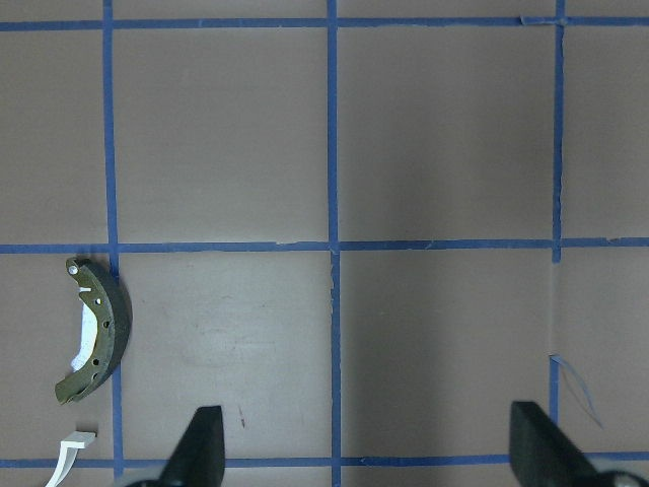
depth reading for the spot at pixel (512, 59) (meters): 0.505
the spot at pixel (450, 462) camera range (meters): 0.522
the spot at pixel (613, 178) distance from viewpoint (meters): 0.511
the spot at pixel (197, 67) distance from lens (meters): 0.503
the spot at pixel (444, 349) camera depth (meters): 0.516
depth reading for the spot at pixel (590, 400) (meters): 0.520
